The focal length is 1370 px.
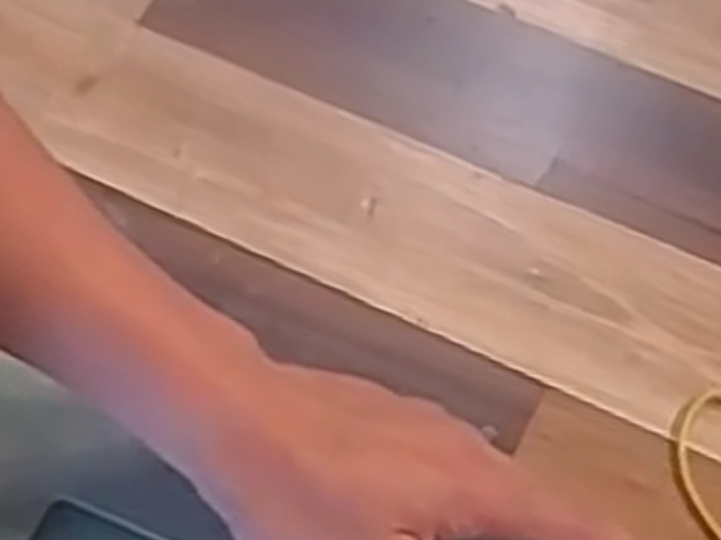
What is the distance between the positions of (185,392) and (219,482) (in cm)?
3.4

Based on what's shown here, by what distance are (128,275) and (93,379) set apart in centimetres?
3.6

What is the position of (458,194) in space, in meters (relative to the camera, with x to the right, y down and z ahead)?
(0.111, -0.085, 1.546)

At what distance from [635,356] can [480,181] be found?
0.880ft

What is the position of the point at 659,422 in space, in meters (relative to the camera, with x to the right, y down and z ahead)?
(0.308, 0.157, 1.402)

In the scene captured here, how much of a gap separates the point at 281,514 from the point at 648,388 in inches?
39.90

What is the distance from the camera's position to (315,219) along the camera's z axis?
60.58 inches

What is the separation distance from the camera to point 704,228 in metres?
1.49

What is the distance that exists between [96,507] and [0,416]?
52 millimetres

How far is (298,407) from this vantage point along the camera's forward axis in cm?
47.3

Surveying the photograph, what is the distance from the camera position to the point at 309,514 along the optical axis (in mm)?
456

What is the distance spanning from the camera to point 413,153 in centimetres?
157.0

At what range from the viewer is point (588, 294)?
1.48 metres

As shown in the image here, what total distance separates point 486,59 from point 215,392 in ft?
3.87

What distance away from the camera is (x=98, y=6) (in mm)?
1682

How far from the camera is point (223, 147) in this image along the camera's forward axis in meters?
1.57

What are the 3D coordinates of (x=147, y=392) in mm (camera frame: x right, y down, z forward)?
(-68, 39, 454)

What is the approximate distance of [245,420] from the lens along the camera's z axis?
1.507ft
